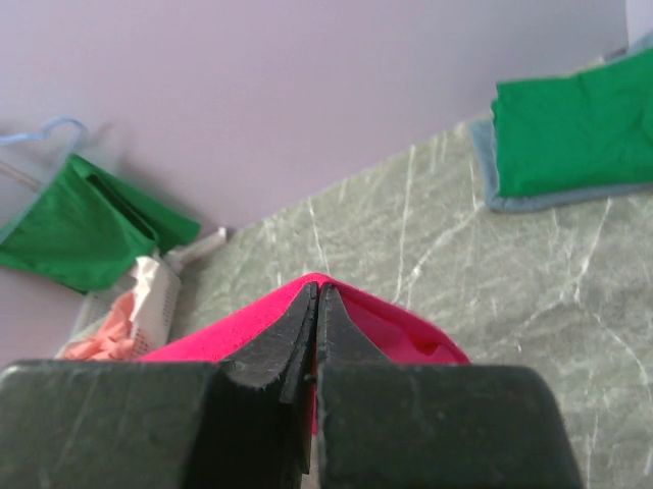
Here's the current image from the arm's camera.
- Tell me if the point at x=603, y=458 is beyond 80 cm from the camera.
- nope
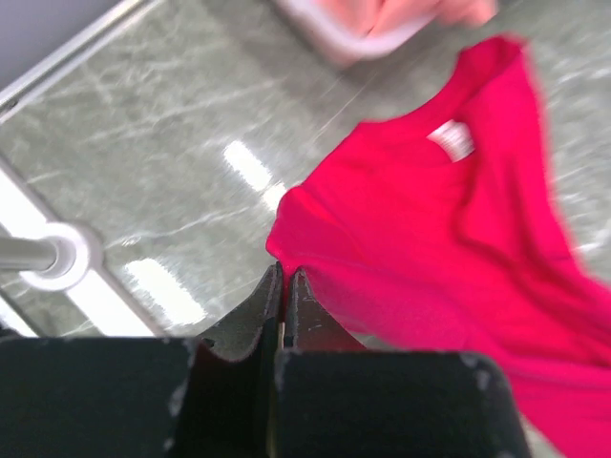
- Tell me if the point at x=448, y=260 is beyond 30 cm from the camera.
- yep
